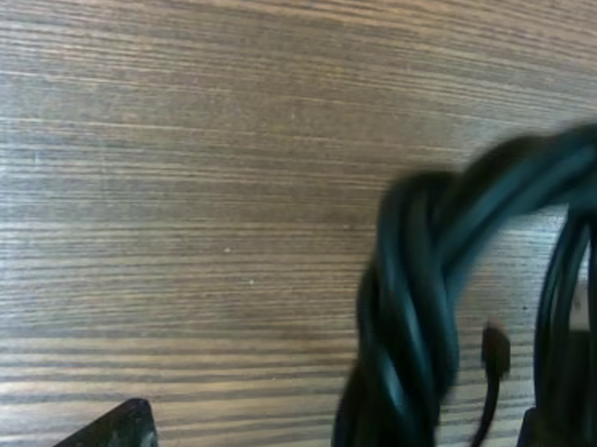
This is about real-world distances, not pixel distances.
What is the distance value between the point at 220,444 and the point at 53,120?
130 mm

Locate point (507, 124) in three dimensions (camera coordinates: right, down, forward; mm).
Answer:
(93, -44, 225)

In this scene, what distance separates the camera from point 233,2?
197 mm

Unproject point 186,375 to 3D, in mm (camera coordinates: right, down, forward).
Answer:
(-41, 56, 194)

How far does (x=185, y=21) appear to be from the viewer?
0.193 meters

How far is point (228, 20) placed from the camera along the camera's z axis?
19.6 centimetres

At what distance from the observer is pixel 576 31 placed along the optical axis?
0.766 feet

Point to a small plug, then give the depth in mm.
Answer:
[496, 350], 225 mm

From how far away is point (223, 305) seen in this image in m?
0.197

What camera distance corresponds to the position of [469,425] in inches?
8.78

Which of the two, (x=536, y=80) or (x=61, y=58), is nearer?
(x=61, y=58)

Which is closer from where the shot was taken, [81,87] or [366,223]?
[81,87]

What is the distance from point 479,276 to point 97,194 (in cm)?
15.6

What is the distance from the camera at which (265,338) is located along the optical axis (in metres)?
0.201

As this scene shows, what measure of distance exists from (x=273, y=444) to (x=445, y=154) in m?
0.138

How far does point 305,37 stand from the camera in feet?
0.667

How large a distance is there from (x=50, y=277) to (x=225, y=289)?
59 mm
